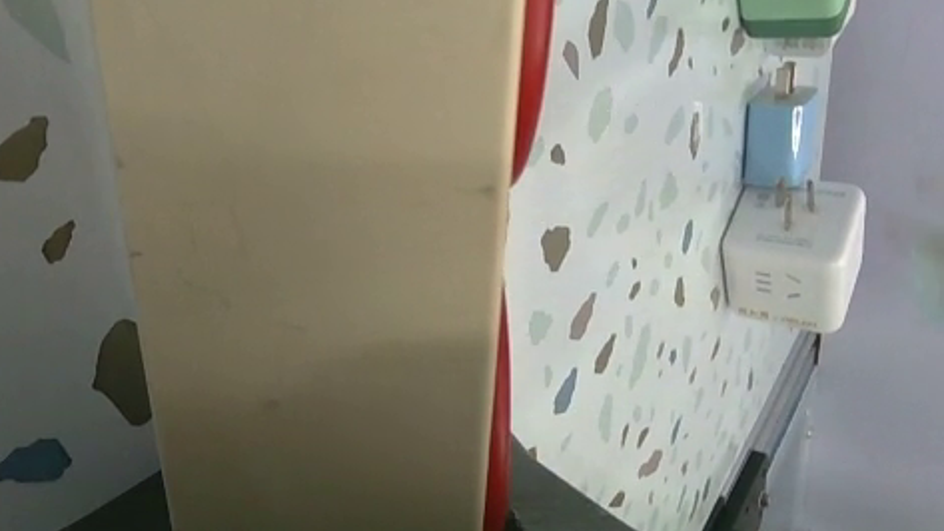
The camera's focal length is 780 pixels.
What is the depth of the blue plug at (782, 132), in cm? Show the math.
Real size ≈ 5.9 cm
Endpoints: (779, 184), (787, 64)
Size in the image = sqrt((787 - 779)^2 + (184 - 64)^2) = 120 px
Distance = focal length * real size / size in the image = 780 * 5.9 / 120 = 38.4 cm
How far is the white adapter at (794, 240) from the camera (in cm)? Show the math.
Real size ≈ 6.9 cm
Endpoints: (778, 320), (805, 187)
Size in the image = sqrt((805 - 778)^2 + (320 - 187)^2) = 136 px
Distance = focal length * real size / size in the image = 780 * 6.9 / 136 = 39.6 cm
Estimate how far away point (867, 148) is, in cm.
59.8
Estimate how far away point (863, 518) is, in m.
0.760
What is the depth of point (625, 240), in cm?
28.8
